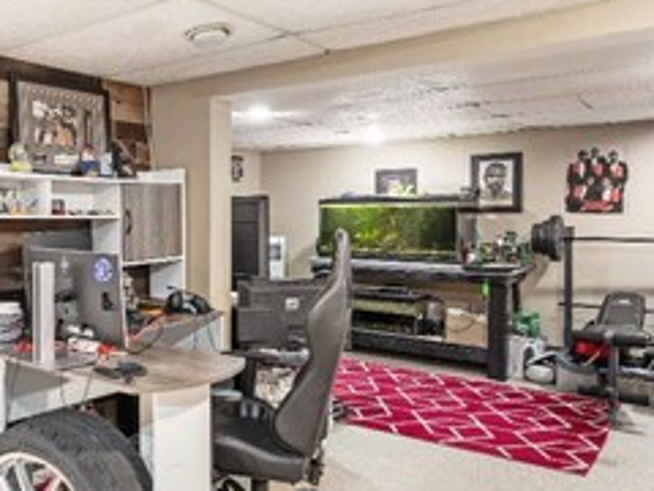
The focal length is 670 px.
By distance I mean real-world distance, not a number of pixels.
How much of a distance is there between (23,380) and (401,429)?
2.71 m

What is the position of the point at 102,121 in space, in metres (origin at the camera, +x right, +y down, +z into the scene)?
(-1.33, -0.72, 3.70)

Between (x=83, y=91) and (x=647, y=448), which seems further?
(x=647, y=448)

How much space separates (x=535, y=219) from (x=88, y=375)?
565 cm

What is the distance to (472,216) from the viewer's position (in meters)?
7.35

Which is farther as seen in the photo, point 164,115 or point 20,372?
point 164,115

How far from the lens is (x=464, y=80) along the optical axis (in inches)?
169

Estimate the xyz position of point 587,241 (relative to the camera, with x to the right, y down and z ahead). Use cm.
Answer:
(227, -5, 695)

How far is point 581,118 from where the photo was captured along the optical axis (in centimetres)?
637

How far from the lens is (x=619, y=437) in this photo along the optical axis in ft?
16.0

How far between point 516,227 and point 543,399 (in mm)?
2097

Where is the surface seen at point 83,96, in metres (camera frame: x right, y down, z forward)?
(-1.40, -0.84, 3.58)

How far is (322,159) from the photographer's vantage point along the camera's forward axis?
827 cm

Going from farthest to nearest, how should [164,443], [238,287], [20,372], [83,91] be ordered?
[238,287], [83,91], [20,372], [164,443]

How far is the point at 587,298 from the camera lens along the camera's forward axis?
22.9 ft

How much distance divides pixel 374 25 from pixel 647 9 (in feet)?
3.23

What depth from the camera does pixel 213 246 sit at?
12.9ft

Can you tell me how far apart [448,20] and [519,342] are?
3977 millimetres

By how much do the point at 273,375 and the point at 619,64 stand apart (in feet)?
10.1

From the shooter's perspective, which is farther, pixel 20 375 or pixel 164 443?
pixel 20 375

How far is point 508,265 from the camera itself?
21.9 ft

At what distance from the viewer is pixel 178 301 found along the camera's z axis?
141 inches

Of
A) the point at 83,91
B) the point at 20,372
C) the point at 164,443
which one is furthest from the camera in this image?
the point at 83,91
